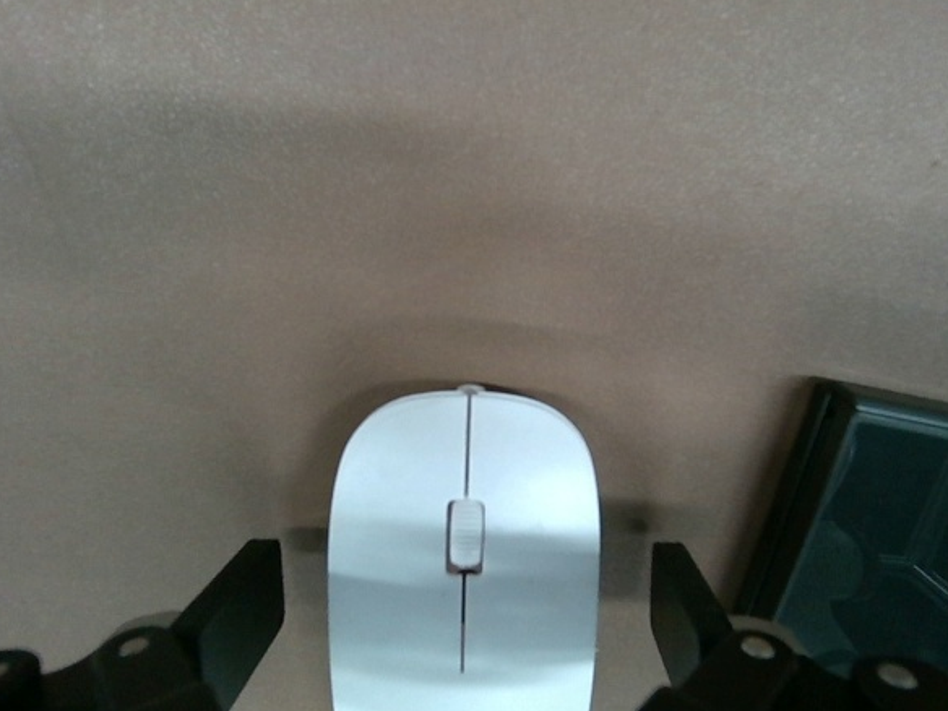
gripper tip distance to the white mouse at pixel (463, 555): 1.9 inches.
